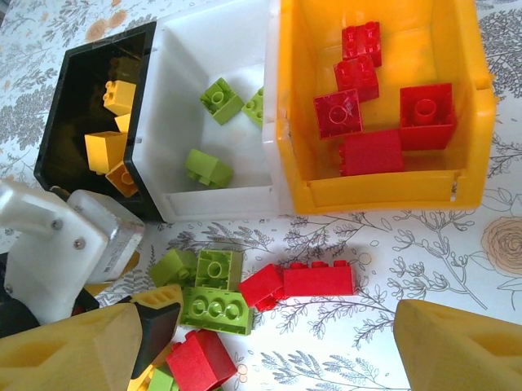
From the camera's view, does the black bin seen at [77, 98] sit left or right of the gripper? -> left
For avoiding the orange bin seen at [375, 191], which lateral direction is correct for the gripper? -> left
Would the fingertips stop short of being level with the orange bin seen at [375, 191] if the gripper moved 20 cm the way it points? Return a boolean. -> false
